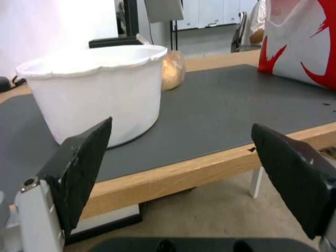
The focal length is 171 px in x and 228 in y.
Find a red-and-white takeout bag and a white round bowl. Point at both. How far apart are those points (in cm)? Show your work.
Red-and-white takeout bag: pixel (301, 42), depth ≈ 37.3 cm
White round bowl: pixel (94, 90), depth ≈ 21.4 cm
Difference across the image ≈ 40.2 cm
Depth difference = 37.3 - 21.4 = 15.9 cm
Total distance = sqrt(difference across the image^2 + depth difference^2) = sqrt(40.2^2 + 15.9^2) = 43.2 cm
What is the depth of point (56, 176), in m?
0.075
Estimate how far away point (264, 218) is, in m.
1.027
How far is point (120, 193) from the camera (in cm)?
21.3
